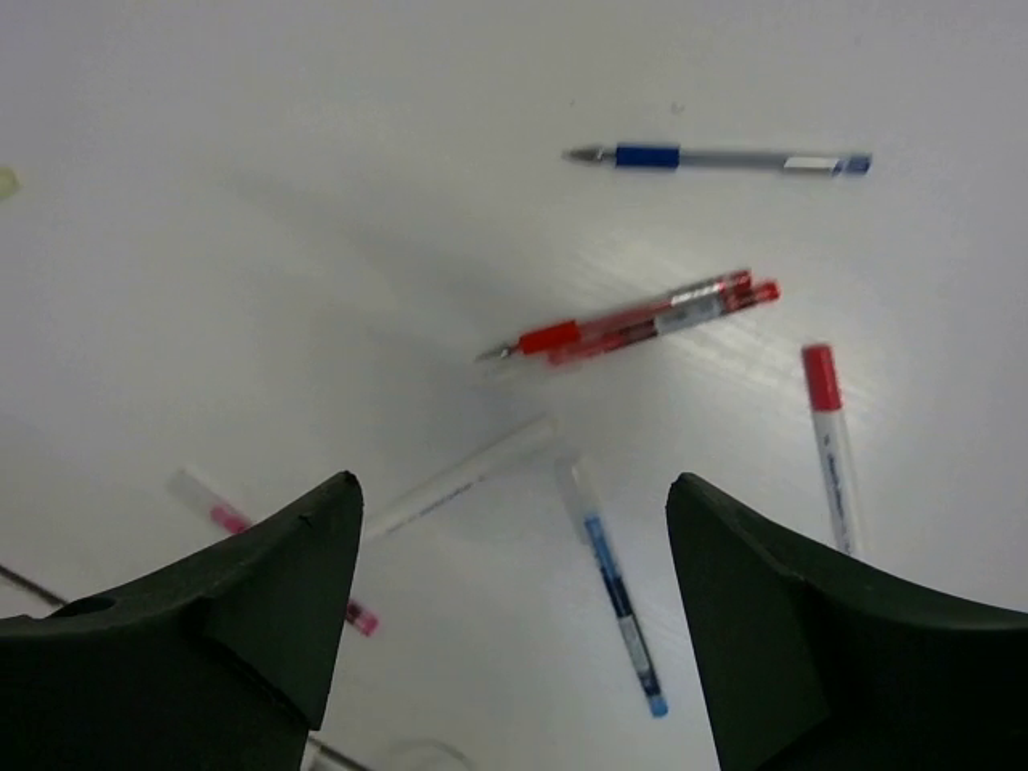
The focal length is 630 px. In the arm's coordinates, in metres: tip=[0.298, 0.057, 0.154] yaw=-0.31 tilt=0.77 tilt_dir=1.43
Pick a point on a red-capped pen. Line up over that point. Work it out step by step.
Red-capped pen: pixel (829, 444)
Spot straight below the gripper: (572, 401)
Error right in the picture ≈ 0.124 m
Error up in the picture ≈ -0.020 m
Picture right, in the arm's axes = (cos(yaw), sin(yaw)) = (cos(-0.31), sin(-0.31)) = (0.952, -0.305)
Picture up, in the arm's axes = (-sin(yaw), cos(yaw)) = (0.305, 0.952)
Move = error right × picture right + error up × picture up = 0.124 × (0.952, -0.305) + (-0.020) × (0.305, 0.952) = (0.112, -0.057) m
Target = tip + move = (0.298, 0.057) + (0.112, -0.057) = (0.410, 0.000) m
Length of the move = √(0.112² + (-0.057)²) = 0.126 m
Lined up already (within 0.02 m)? 0.126 ≥ 0.02, so no
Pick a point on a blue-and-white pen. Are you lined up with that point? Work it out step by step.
Blue-and-white pen: pixel (619, 603)
Spot straight below the gripper: (572, 401)
Error right in the picture ≈ 0.024 m
Error up in the picture ≈ -0.105 m
Picture right, in the arm's axes = (cos(yaw), sin(yaw)) = (cos(-0.31), sin(-0.31)) = (0.952, -0.305)
Picture up, in the arm's axes = (-sin(yaw), cos(yaw)) = (0.305, 0.952)
Move = error right × picture right + error up × picture up = 0.024 × (0.952, -0.305) + (-0.105) × (0.305, 0.952) = (-0.009, -0.107) m
Target = tip + move = (0.298, 0.057) + (-0.009, -0.107) = (0.289, -0.050) m
Length of the move = √((-0.009)² + (-0.107)²) = 0.107 m
Lined up (within 0.02 m)? 0.107 ≥ 0.02, so no
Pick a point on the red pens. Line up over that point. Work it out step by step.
Red pens: pixel (632, 317)
Spot straight below the gripper: (572, 401)
Error right in the picture ≈ 0.029 m
Error up in the picture ≈ 0.042 m
Picture right, in the arm's axes = (cos(yaw), sin(yaw)) = (cos(-0.31), sin(-0.31)) = (0.952, -0.305)
Picture up, in the arm's axes = (-sin(yaw), cos(yaw)) = (0.305, 0.952)
Move = error right × picture right + error up × picture up = 0.029 × (0.952, -0.305) + 0.042 × (0.305, 0.952) = (0.040, 0.031) m
Target = tip + move = (0.298, 0.057) + (0.040, 0.031) = (0.338, 0.088) m
Length of the move = √(0.040² + 0.031²) = 0.051 m
Lined up already (within 0.02 m)? 0.051 ≥ 0.02, so no
